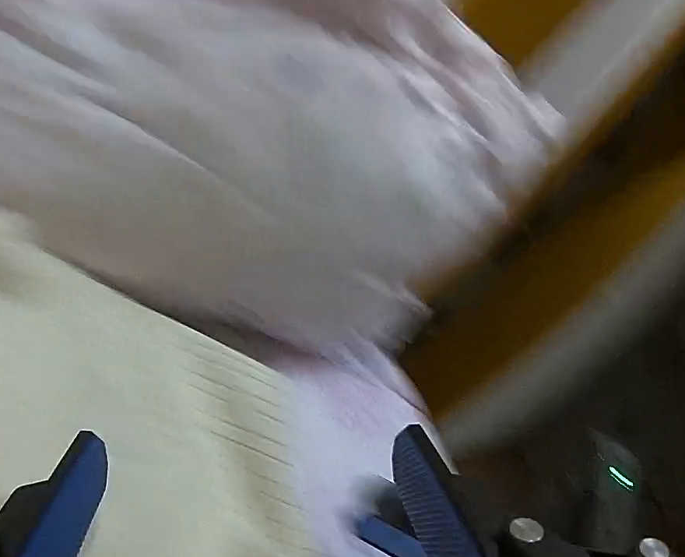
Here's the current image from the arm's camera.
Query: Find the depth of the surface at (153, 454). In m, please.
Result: 0.268 m
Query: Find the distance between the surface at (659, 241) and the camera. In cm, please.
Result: 147.0 cm
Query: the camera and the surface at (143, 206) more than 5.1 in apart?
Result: yes
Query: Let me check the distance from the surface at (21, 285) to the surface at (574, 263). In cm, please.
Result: 167.0 cm
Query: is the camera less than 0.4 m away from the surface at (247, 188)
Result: yes
